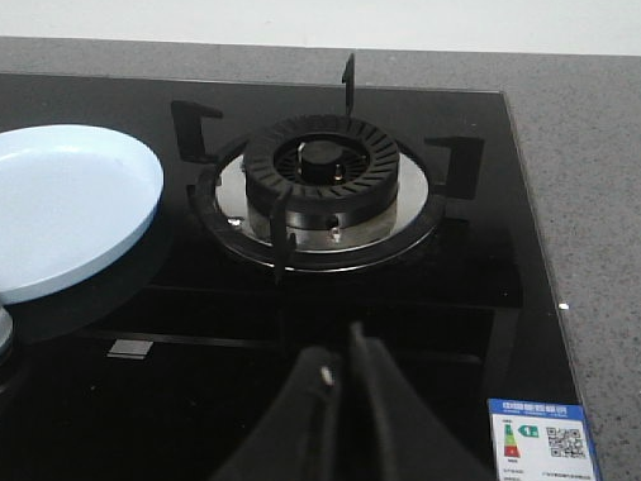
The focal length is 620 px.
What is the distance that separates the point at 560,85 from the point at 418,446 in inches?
23.16

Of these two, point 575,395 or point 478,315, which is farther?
point 478,315

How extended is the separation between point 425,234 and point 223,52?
372mm

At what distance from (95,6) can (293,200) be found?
424 millimetres

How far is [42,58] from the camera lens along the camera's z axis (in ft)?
2.157

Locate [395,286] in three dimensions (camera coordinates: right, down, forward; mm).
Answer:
(46, 28, 379)

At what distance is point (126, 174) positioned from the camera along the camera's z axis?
1.498 feet

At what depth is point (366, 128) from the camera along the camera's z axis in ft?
1.511

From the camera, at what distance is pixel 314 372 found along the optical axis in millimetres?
100

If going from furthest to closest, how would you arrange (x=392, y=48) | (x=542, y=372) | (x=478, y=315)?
(x=392, y=48)
(x=478, y=315)
(x=542, y=372)

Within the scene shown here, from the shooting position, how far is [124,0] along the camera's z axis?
66.8cm

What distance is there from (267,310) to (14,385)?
13.6 centimetres

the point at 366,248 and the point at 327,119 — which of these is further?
the point at 327,119

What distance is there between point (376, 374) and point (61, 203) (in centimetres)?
39.4

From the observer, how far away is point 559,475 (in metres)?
0.284

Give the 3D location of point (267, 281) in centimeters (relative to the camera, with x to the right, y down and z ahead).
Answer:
(-3.2, 2.5, 38.5)

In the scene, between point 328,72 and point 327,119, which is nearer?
point 327,119

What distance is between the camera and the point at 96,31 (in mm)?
694

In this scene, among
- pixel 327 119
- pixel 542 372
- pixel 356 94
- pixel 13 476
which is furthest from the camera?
pixel 356 94

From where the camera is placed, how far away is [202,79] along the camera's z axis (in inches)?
24.23

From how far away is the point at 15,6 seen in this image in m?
0.684

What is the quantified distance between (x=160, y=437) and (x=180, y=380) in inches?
1.31

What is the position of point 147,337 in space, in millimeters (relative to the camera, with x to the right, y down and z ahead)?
(-96, 54, 353)
